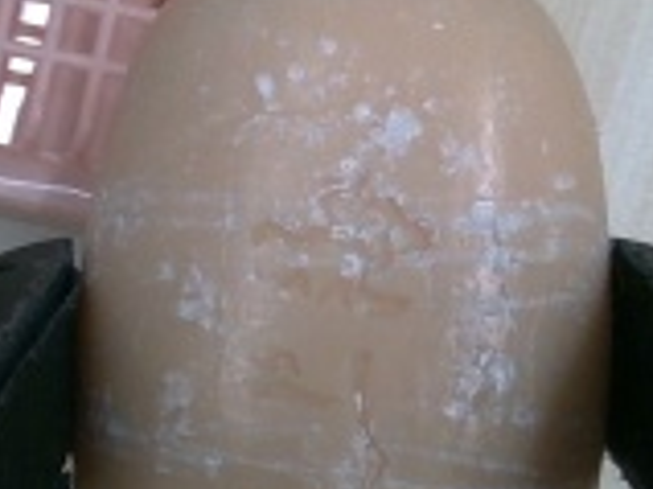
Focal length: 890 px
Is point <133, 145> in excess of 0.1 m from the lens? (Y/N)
N
